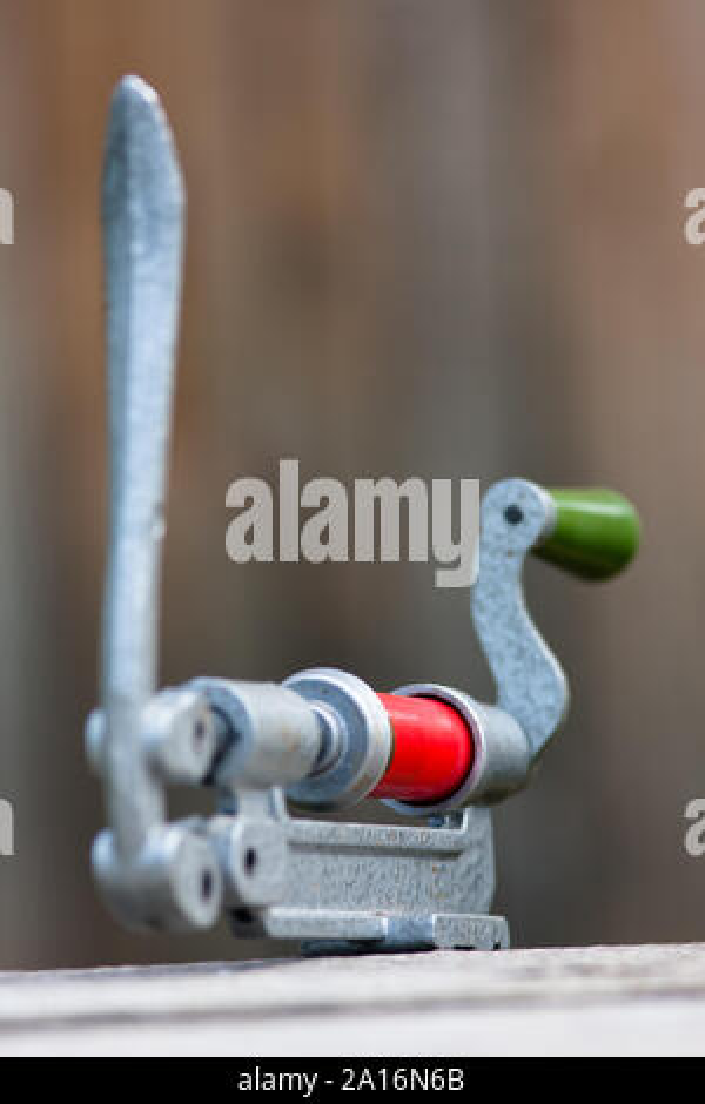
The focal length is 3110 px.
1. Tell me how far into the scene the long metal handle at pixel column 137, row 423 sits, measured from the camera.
roughly 20.0 in
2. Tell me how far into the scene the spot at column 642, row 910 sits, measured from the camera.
roughly 37.9 in
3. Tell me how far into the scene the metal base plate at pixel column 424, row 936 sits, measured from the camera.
roughly 23.3 in
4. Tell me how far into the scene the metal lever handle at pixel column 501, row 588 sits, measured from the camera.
roughly 25.6 in
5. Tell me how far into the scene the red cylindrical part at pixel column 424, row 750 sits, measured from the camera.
roughly 23.5 in
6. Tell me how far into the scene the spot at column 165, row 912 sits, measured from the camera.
roughly 19.7 in
